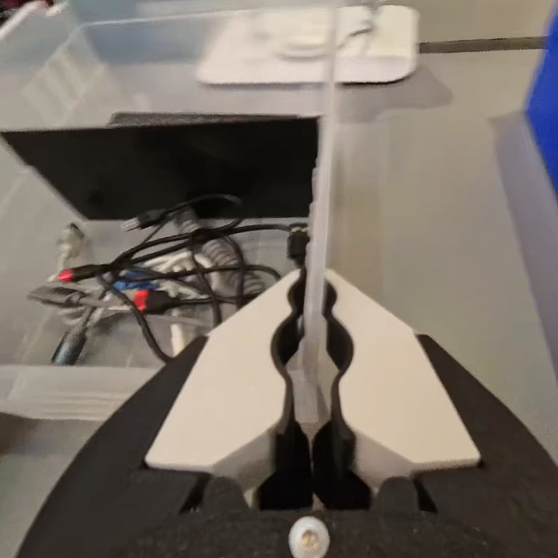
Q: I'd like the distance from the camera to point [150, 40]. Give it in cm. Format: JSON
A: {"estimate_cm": 31.0}
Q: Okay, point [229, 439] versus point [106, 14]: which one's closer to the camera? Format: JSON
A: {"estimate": "point [229, 439]"}
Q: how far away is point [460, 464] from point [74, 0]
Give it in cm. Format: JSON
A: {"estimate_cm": 37.6}
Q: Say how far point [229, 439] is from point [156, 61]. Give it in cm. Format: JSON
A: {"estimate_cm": 34.7}
